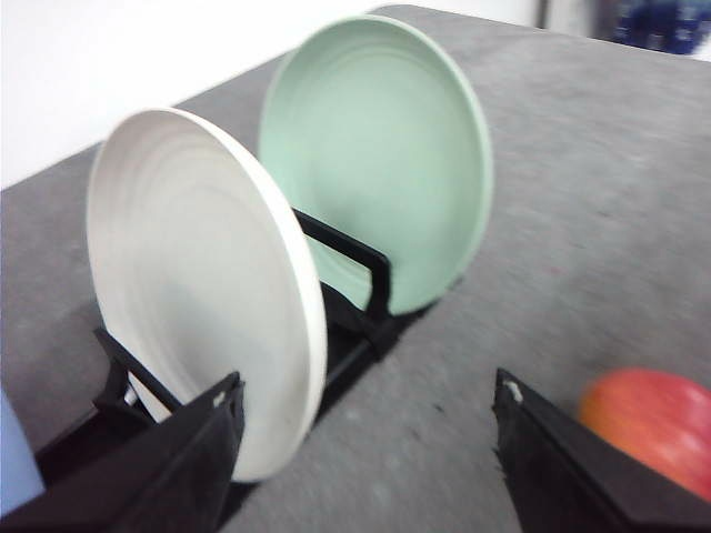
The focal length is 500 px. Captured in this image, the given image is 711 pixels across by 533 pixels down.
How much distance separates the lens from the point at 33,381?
0.370m

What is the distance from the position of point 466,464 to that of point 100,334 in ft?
0.773

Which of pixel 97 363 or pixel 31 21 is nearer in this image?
pixel 97 363

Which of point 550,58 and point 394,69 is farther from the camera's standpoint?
point 550,58

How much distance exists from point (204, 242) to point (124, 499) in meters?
0.237

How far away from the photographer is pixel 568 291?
403 mm

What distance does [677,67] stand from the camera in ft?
2.188

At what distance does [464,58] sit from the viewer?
0.742 metres

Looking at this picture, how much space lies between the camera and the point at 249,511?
0.299m

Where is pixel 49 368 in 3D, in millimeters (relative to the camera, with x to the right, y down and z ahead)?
(-239, 76, 378)

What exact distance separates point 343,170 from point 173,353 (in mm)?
180

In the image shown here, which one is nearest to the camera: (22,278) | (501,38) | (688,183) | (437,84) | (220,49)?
(437,84)

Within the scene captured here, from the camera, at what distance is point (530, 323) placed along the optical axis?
38.2 cm

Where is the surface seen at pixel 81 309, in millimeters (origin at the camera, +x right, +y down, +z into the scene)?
(-238, 36, 420)

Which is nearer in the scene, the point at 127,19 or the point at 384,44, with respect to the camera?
the point at 384,44

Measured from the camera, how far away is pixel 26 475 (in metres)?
0.166

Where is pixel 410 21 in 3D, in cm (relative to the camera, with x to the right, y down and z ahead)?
(6.9, -41.9, 86.9)

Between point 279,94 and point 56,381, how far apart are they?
26.8cm

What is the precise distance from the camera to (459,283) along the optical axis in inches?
16.46

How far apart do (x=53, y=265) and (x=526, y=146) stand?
1.596 feet

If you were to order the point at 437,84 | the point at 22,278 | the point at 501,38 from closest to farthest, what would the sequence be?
the point at 437,84, the point at 22,278, the point at 501,38

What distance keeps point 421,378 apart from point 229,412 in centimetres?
25.7

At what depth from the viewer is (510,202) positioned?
1.606 feet
